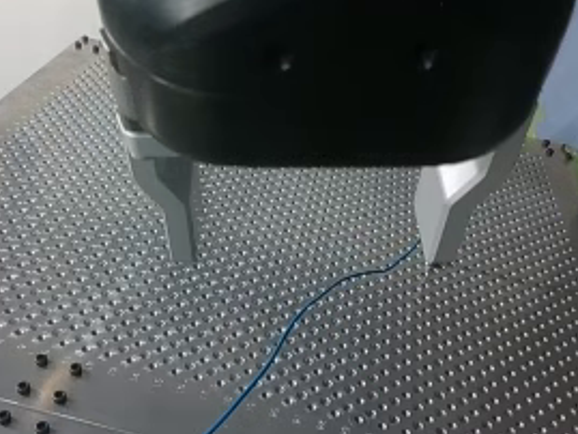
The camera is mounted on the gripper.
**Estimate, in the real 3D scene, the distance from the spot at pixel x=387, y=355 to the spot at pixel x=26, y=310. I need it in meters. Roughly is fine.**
0.33 m.

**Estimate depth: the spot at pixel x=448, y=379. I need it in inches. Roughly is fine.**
24 in.

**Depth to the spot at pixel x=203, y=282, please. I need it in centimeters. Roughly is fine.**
65 cm.

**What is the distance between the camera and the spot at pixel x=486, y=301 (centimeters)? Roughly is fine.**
71 cm.

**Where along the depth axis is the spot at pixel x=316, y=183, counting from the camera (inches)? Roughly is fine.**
33 in.

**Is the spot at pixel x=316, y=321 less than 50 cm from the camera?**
No.

